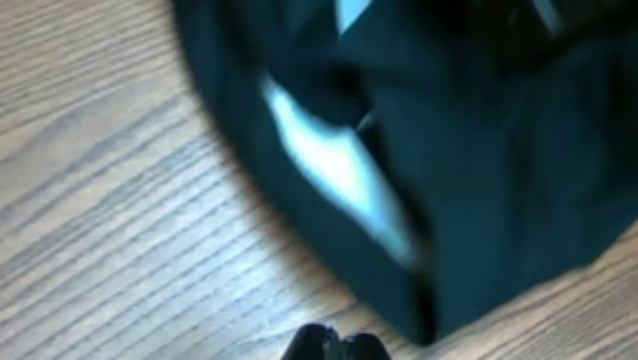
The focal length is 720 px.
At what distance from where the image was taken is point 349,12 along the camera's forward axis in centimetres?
28.8

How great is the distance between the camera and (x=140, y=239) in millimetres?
300

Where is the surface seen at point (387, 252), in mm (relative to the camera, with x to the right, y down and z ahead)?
(28, 29, 292)

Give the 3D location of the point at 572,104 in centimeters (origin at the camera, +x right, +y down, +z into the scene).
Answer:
(11.3, -3.3, 31.3)

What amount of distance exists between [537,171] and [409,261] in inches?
2.64

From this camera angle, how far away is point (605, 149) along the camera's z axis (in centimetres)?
31.2

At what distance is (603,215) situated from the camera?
0.994 ft

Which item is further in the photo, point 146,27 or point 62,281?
point 146,27

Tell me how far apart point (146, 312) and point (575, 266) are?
0.18 metres

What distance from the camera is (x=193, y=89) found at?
1.047 feet

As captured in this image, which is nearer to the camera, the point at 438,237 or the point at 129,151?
the point at 438,237

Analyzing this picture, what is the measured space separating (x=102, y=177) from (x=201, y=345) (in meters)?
0.08

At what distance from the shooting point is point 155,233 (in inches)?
11.89

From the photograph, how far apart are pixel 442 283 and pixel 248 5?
0.14 m

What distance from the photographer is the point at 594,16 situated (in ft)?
0.65

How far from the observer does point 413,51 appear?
0.29 m

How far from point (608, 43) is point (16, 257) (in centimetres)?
27.1

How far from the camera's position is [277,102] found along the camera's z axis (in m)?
0.30

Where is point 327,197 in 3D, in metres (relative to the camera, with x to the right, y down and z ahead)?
(0.004, 0.007, 0.294)

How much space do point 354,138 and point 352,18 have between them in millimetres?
49
